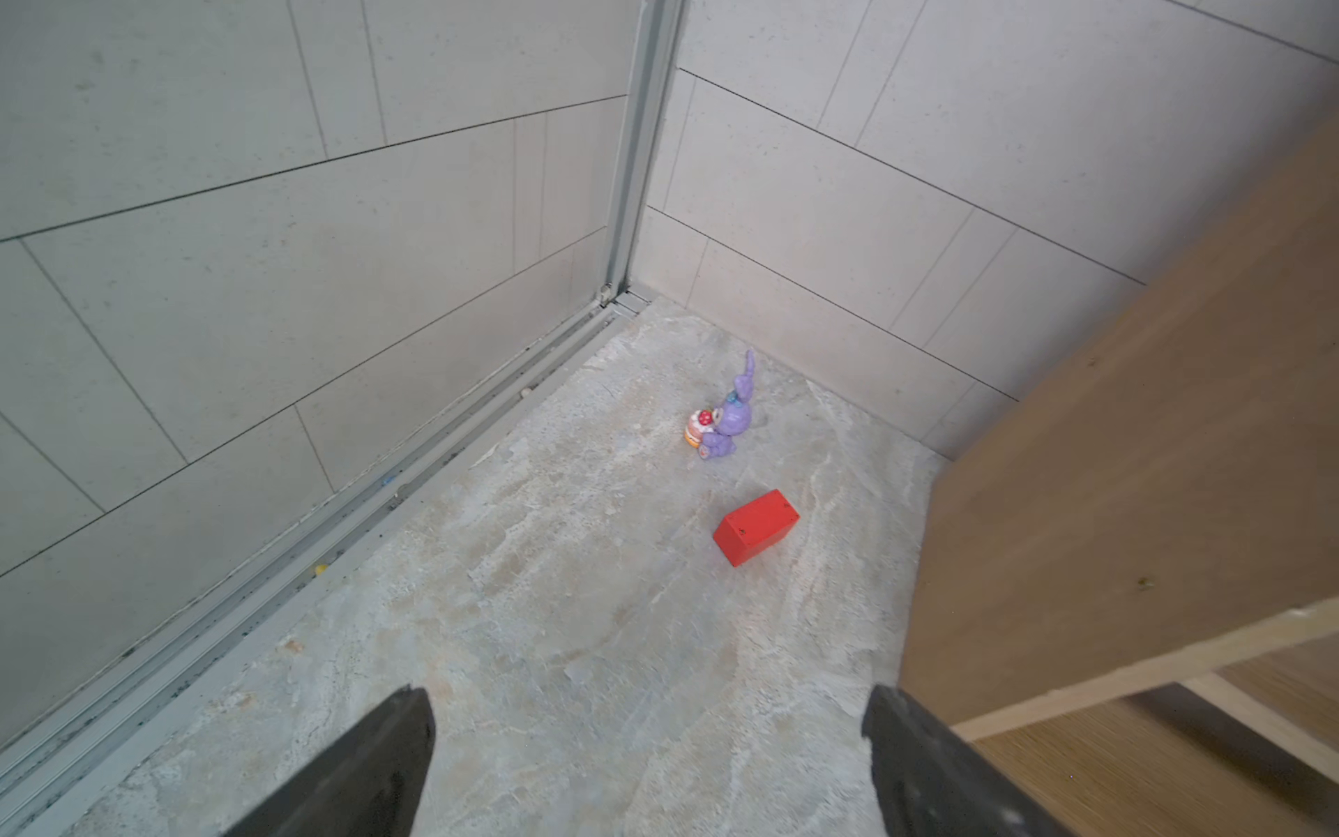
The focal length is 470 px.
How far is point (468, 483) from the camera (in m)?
0.335
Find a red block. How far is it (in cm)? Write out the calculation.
Position in the image: (760, 521)
Opposite edges: (720, 547), (790, 505)
Size in pixels = sqrt((790 - 720)^2 + (547 - 505)^2) = 82 px
True size: about 6.0 cm
Distance = focal length * true size / size in pixels = 470 * 6.0 / 82 = 34.4 cm
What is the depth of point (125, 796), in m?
0.201
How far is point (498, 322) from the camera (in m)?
0.428
